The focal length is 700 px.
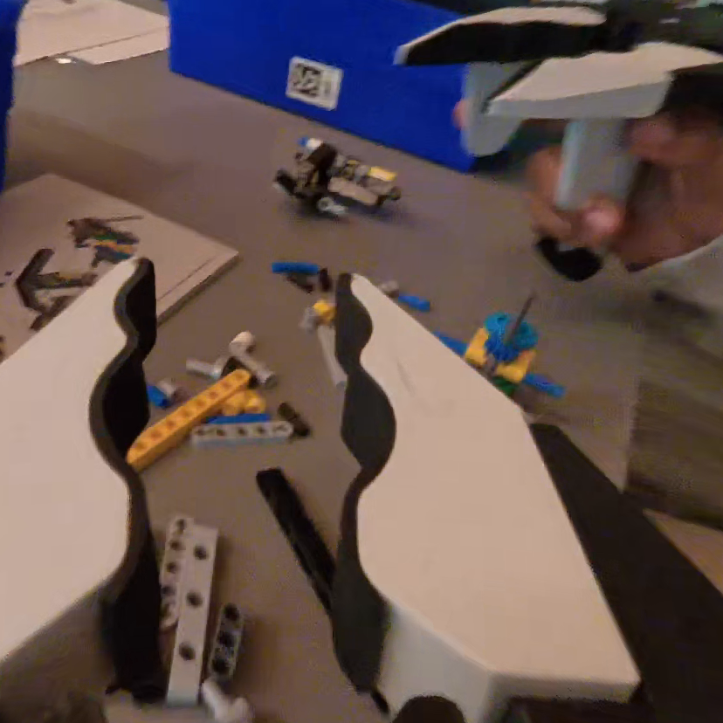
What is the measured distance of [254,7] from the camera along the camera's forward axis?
0.509 meters

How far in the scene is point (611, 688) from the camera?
0.068 m

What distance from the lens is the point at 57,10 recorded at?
0.621m

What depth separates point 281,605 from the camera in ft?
0.710

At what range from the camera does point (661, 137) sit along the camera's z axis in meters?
0.295

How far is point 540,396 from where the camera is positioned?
34.0cm

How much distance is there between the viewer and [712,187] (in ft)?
1.124

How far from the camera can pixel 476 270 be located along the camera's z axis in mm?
421

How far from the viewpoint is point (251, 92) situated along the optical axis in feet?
1.812

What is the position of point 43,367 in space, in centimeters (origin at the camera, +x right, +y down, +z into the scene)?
(-4.7, 0.0, 9.6)

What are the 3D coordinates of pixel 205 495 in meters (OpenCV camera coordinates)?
(-0.057, 0.045, 0.239)
